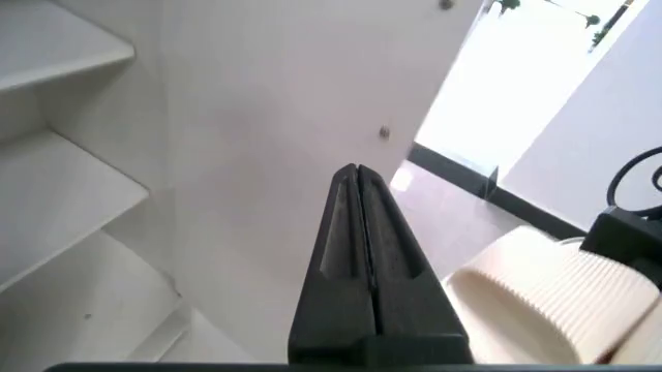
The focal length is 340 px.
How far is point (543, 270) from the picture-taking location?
0.206 metres
